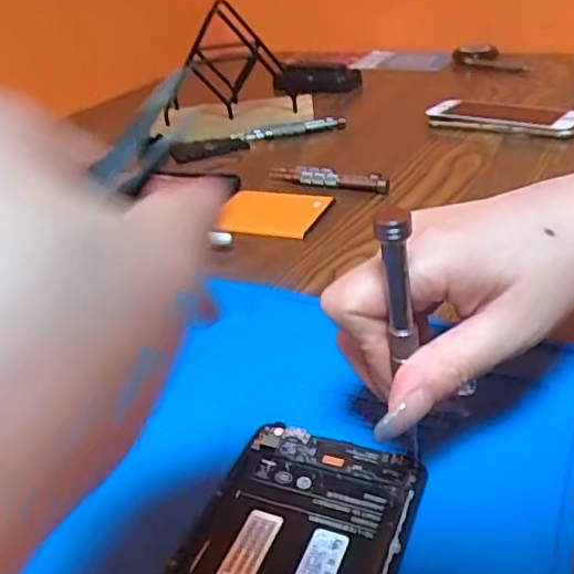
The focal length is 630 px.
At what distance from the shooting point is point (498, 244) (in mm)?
210

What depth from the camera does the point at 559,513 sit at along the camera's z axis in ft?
0.738

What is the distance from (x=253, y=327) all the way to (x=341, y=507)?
12.8 cm

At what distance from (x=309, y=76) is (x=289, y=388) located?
549 mm

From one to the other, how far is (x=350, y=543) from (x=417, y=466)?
44 mm

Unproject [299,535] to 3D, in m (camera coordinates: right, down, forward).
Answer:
(0.004, 0.089, 0.224)

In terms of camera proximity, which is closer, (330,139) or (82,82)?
(330,139)

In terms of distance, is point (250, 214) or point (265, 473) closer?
point (265, 473)

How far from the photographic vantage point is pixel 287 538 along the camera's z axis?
224 mm

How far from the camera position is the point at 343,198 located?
0.489 metres

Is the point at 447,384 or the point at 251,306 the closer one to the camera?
the point at 447,384

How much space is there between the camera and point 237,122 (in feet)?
2.200

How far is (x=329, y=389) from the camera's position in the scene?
0.298 m

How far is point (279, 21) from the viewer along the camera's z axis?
1.096 metres

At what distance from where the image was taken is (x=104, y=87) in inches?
61.32

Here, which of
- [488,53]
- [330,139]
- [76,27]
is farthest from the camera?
[76,27]

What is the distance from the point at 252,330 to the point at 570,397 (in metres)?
0.158

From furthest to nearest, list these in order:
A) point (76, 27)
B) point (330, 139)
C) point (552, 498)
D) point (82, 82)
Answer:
point (82, 82)
point (76, 27)
point (330, 139)
point (552, 498)

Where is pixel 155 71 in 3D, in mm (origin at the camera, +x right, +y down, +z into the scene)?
(-302, -494, 1442)

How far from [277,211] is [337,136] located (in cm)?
20.8

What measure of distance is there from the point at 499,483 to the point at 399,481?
38 millimetres

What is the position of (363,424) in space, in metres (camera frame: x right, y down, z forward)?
(0.034, 0.060, 0.276)

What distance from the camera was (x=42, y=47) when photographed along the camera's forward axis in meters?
1.448
